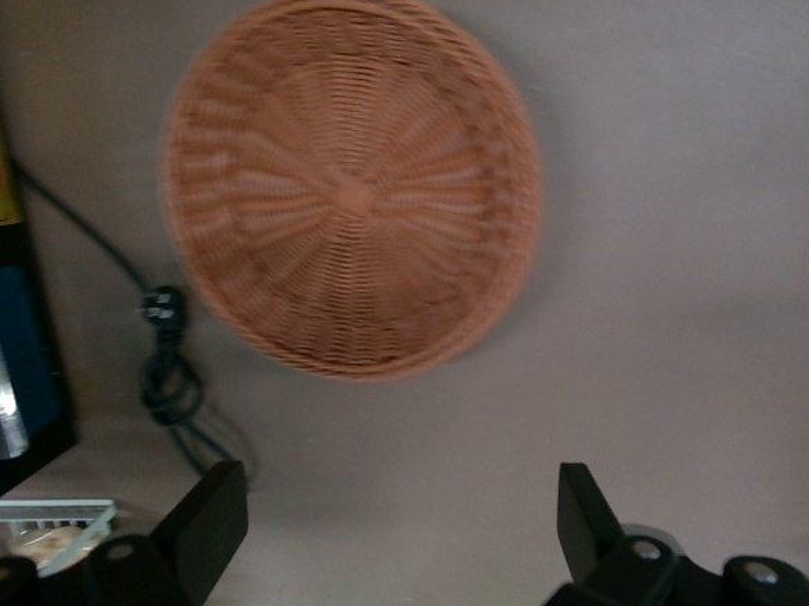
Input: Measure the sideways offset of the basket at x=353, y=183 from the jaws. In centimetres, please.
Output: left 6.3 cm
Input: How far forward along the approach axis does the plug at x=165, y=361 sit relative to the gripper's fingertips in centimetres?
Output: about 34.6 cm
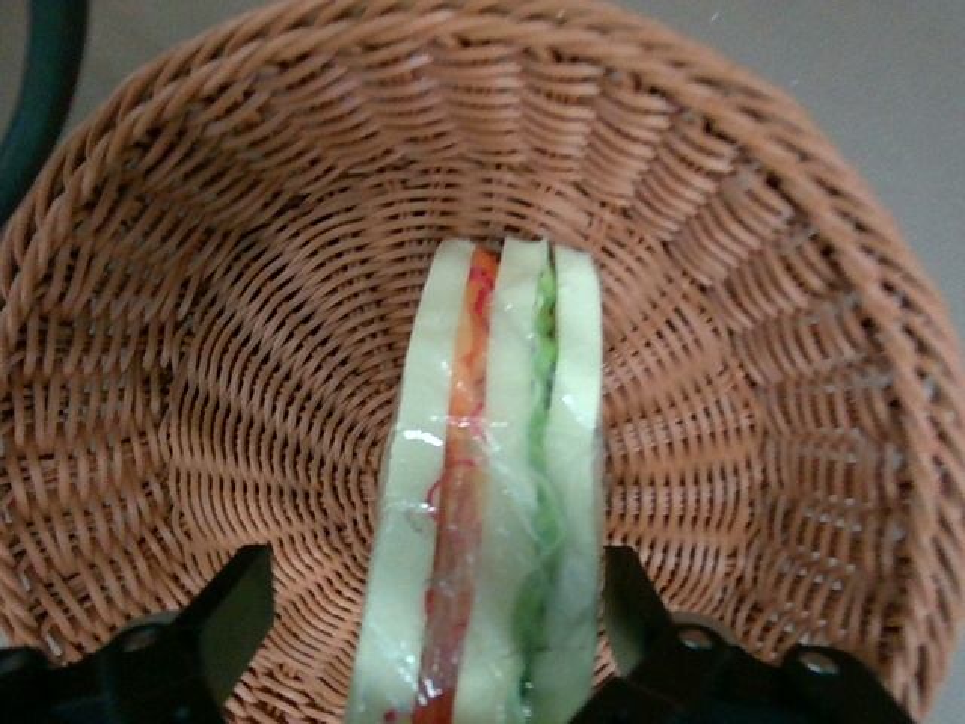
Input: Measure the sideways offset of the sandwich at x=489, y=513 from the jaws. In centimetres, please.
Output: right 1.3 cm
